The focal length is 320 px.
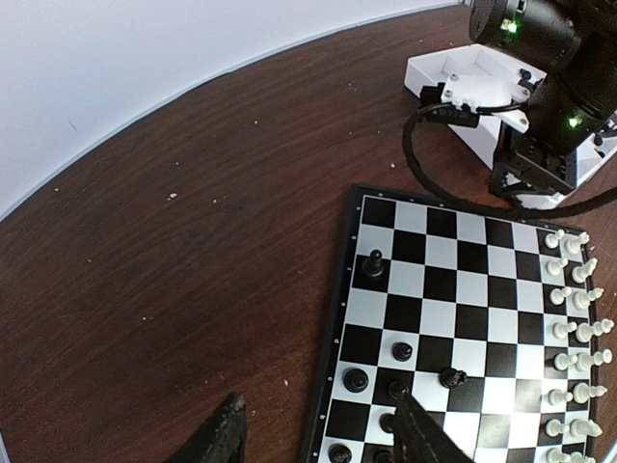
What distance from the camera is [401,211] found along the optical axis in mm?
307

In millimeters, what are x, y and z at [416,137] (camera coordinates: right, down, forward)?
(123, -127, 372)

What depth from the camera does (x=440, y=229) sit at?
298mm

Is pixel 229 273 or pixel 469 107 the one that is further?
pixel 229 273

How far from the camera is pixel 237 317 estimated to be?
11.17 inches

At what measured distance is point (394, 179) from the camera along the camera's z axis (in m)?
0.34

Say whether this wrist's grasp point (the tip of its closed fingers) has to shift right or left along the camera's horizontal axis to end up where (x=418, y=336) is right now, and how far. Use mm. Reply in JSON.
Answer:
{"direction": "right", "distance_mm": 84}

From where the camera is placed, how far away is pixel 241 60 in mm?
468

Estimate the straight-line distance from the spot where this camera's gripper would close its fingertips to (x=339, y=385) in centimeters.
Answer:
16.1

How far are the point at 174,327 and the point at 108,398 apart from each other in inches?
4.17

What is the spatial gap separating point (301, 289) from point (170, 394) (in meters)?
0.16

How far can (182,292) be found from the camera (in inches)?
11.63

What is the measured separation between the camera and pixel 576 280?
0.26m

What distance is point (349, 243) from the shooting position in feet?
0.97

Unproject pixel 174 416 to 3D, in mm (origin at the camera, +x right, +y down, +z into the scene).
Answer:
(-128, 157, 243)

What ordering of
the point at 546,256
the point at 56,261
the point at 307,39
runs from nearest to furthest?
1. the point at 546,256
2. the point at 56,261
3. the point at 307,39

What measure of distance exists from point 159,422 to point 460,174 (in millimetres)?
407

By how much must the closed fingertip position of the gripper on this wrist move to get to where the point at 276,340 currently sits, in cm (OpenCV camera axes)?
(-3.7, 3.4, 18.1)

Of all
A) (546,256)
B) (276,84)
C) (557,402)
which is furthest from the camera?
(276,84)

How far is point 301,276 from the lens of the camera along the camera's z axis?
0.30m

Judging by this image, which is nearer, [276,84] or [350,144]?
[350,144]

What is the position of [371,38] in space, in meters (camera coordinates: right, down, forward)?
(0.094, -0.349, 0.480)

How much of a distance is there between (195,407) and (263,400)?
0.06m

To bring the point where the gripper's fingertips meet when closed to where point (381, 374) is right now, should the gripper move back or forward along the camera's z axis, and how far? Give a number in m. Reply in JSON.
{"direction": "forward", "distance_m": 0.150}

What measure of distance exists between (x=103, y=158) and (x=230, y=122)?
194 millimetres

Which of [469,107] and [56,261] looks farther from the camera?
[56,261]

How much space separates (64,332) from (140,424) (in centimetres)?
14.1
